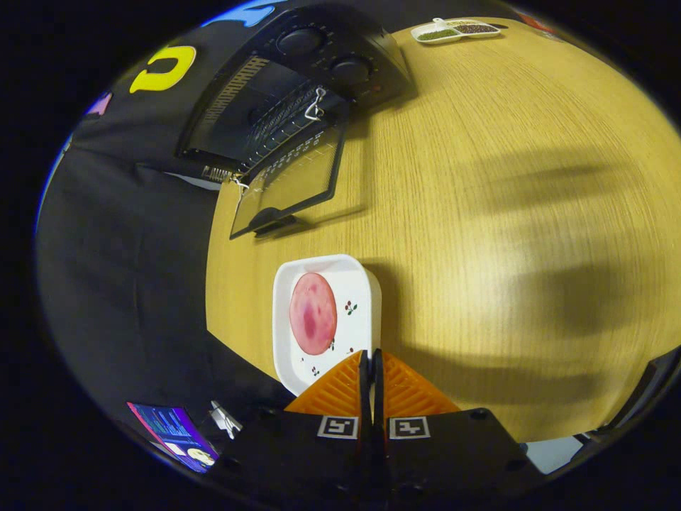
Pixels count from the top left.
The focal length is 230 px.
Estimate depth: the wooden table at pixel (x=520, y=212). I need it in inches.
4.6

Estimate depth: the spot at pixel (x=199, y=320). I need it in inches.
33.3

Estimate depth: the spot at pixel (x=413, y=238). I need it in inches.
6.9

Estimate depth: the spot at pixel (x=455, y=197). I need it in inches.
6.0

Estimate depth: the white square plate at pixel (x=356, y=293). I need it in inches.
7.0

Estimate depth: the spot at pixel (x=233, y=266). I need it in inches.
18.8

